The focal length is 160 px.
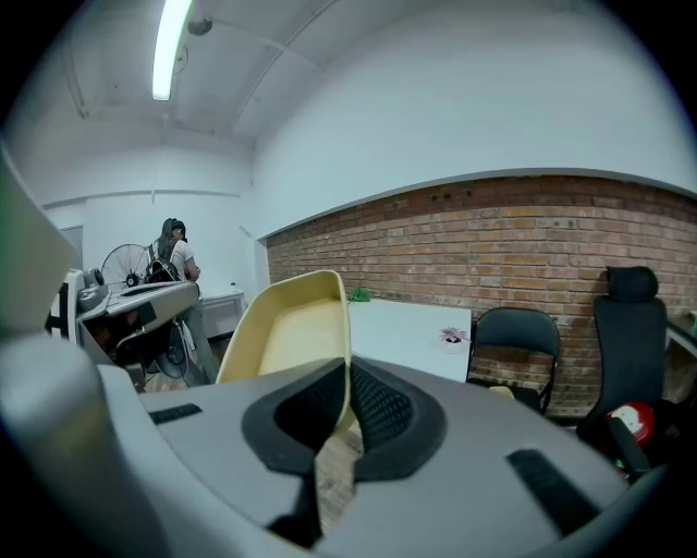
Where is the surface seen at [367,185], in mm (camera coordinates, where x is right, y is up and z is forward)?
(113, 554, 917)

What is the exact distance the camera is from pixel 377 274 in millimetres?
1128

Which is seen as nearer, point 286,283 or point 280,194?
point 286,283

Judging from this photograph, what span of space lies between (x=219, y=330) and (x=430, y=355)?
95.86 inches

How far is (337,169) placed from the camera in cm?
104.8

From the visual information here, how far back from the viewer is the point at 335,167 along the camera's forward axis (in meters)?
1.053

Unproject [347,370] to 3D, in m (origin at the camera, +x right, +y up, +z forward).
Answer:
(-0.001, -0.062, 0.102)

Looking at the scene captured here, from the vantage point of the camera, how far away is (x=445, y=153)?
60.7cm

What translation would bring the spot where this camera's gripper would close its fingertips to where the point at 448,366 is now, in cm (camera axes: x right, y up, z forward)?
(28.7, -19.8, 28.3)

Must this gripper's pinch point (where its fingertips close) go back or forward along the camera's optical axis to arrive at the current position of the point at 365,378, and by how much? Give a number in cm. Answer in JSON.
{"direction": "back", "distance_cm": 1.8}

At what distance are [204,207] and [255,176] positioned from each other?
2.893ft

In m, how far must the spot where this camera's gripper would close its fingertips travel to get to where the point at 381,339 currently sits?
0.544

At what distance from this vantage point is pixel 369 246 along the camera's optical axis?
1.141m

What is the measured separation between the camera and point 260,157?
6.253 ft

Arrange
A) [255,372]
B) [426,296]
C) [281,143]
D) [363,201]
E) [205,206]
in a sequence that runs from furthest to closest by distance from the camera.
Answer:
[205,206] > [281,143] > [363,201] > [426,296] > [255,372]

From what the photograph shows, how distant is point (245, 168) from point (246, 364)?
2992 millimetres

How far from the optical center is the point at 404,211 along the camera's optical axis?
938mm

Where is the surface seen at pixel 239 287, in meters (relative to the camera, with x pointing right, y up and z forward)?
(-1.590, -0.140, 2.128)

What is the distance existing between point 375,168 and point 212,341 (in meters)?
2.589

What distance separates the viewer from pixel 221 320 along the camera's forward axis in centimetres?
182.3

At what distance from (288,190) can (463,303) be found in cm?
175.4

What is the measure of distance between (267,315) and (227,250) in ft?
8.065

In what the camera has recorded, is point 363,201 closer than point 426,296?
No

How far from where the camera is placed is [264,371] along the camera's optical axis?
15.1 cm

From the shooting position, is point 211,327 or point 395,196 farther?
point 211,327

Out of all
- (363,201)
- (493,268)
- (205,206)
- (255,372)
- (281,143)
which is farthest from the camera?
(205,206)

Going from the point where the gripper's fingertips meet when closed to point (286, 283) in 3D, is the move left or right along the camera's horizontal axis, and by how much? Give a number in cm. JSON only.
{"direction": "left", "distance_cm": 6.6}
